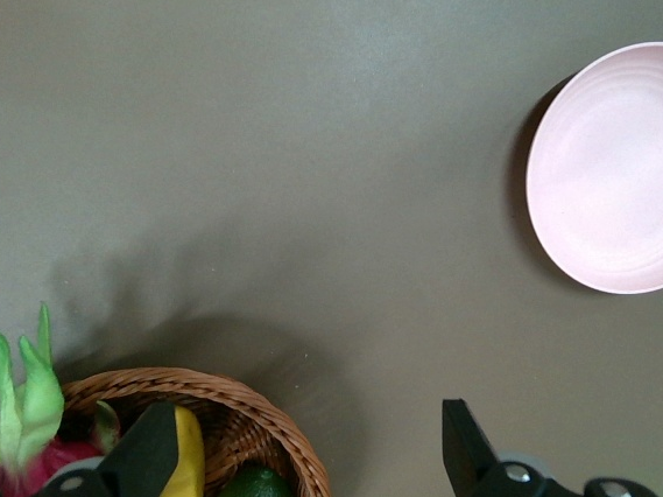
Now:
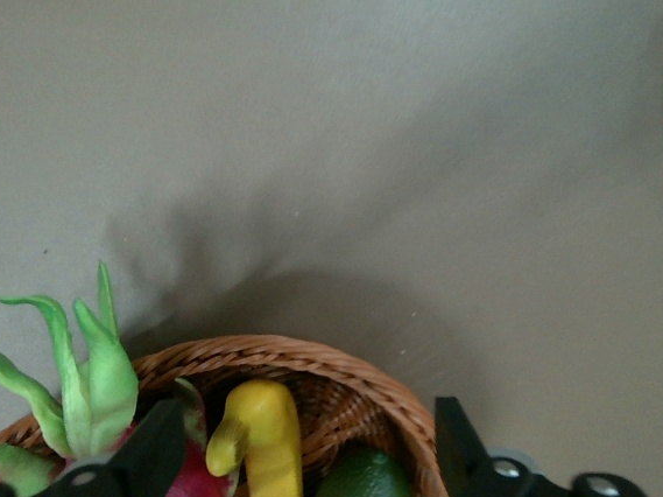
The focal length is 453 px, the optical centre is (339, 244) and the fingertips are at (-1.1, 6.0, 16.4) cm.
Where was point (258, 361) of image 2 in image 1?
[166, 388]
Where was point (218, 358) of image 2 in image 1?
[134, 385]
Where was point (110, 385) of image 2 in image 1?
[40, 404]
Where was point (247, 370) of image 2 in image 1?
[162, 397]
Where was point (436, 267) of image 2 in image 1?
[325, 319]
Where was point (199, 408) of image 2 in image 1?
[116, 427]
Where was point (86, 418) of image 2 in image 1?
[17, 431]
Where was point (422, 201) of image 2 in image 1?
[316, 265]
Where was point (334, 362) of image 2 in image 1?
[231, 392]
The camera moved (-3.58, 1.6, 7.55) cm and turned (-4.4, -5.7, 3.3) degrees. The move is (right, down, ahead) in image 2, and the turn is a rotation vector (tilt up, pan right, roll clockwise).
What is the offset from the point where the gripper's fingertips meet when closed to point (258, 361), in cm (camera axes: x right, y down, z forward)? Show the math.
Match in image 1: (166, 388)
Lens distortion: small
With the camera's turn undone = (166, 388) rotated by (4.4, 5.7, -3.3) degrees = (226, 355)
Shift in x = 226 - 258 = -32 px
Pixels from centre = 226 - 339 = -113 px
Depth = (focal length · move right - pixels from centre · move ahead) / shift = (453 · (-3.58) - (-113) · 7.55) / (-32) = (-1621.74 - (-853.15)) / (-32) = -768.59 / (-32) = 24.0 cm
Right of the camera = (x - centre x) · depth / focal length = (258 - 339) · 24.0 / 453 = -4.3 cm
Down from the camera = (y - centre y) · depth / focal length = (361 - 244) · 24.0 / 453 = 6.2 cm
From the fingertips = (right, down, depth) - fingertips = (-4.3, 6.2, 24.0) - (-1.1, 6.0, 16.4) = (-3.2, 0.2, 7.6) cm
If I closed now, would that point be between the fingertips? no
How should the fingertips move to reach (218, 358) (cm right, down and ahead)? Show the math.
Match in image 1: (134, 385)
Lens distortion: small, but the point shifts too little to triangulate reliably
Depth by eye ≈ 23.7 cm
Right of the camera = (x - centre x) · depth / focal length = (218 - 339) · 23.7 / 453 = -6.3 cm
Down from the camera = (y - centre y) · depth / focal length = (358 - 244) · 23.7 / 453 = 6.0 cm
From the fingertips = (right, down, depth) - fingertips = (-6.3, 6.0, 23.7) - (-1.1, 6.0, 16.4) = (-5.2, 0.0, 7.3) cm
If I closed now, would that point be between the fingertips? no
